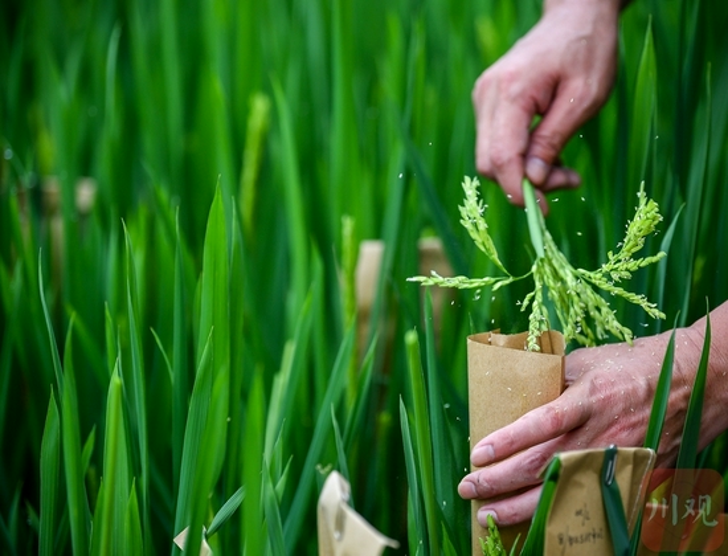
Question: Give me the depth of the kraft paper bag located at (507, 395). [inches] Round it.
Answer: About 32 inches

